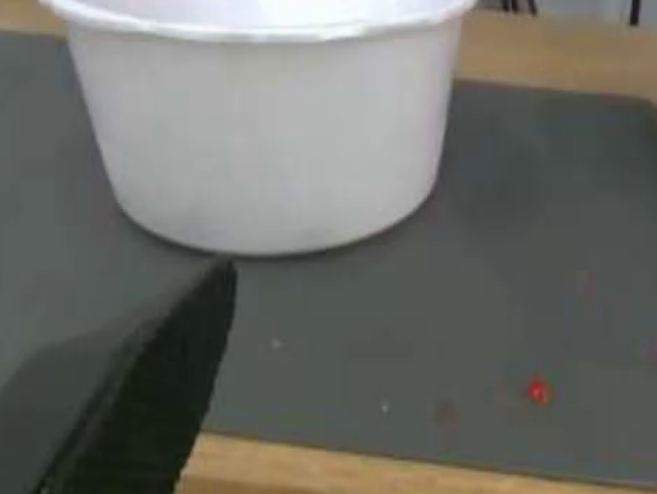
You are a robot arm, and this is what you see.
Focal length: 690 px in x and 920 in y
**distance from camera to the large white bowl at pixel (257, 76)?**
30.7 centimetres.

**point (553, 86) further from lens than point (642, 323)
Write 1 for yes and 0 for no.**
1

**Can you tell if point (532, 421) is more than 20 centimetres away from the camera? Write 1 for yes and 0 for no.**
1

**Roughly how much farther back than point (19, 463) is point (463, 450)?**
Point (463, 450) sits 16.4 centimetres further back.

